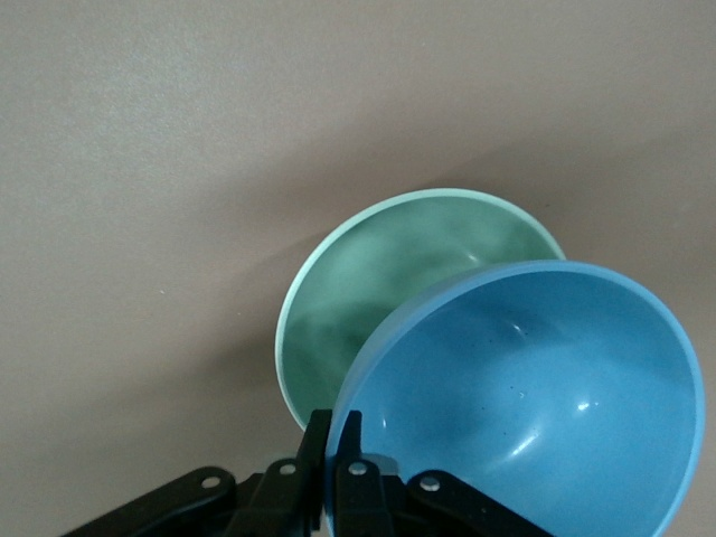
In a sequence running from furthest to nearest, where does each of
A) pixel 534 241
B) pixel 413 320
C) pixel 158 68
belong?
1. pixel 534 241
2. pixel 158 68
3. pixel 413 320

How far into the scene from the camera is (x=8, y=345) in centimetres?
20.5

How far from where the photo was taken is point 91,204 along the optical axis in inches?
7.57

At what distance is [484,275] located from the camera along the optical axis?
13.1 centimetres

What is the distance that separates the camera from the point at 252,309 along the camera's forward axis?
220mm

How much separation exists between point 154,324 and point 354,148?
130 millimetres

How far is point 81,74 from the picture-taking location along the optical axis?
17.7cm

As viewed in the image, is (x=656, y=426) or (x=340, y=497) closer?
(x=340, y=497)

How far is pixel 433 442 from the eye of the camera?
0.19 meters

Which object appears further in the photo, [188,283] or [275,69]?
[188,283]

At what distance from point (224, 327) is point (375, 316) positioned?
77 mm

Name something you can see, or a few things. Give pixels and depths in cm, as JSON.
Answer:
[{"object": "blue bowl", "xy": [537, 382], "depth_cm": 18.3}, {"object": "green bowl", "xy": [386, 274], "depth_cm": 21.5}]

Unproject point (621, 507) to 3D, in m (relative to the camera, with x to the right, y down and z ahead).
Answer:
(0.099, 0.089, 0.164)

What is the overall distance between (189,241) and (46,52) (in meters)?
0.09

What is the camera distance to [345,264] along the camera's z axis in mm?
208

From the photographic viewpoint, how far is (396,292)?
220 millimetres

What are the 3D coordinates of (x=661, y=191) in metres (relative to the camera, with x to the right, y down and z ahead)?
(0.166, -0.045, 0.238)

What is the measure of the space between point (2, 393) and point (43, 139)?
0.13 m
